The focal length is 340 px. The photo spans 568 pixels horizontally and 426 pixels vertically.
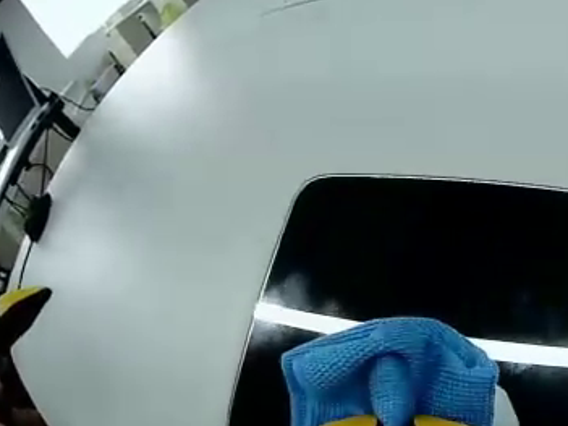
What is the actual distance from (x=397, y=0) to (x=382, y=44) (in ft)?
0.352

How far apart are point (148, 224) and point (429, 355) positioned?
0.250m

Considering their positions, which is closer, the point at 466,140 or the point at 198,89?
the point at 466,140

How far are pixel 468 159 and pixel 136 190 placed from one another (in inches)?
11.65

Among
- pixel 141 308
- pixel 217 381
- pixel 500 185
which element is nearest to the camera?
pixel 500 185

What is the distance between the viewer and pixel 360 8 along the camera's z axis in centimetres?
33.3

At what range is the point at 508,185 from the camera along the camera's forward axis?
141 mm

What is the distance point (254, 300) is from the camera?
184mm

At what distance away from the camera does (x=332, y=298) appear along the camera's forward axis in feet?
0.512

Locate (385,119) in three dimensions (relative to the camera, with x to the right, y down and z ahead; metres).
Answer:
(0.063, -0.063, 0.210)

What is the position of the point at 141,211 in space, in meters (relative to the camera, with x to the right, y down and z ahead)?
(-0.133, -0.006, 0.297)

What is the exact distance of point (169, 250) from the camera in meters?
0.246

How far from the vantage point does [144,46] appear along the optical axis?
3.993m

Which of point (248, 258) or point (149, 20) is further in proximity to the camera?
point (149, 20)

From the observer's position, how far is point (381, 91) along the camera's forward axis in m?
0.229

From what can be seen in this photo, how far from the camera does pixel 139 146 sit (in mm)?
381

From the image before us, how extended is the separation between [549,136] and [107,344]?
341mm
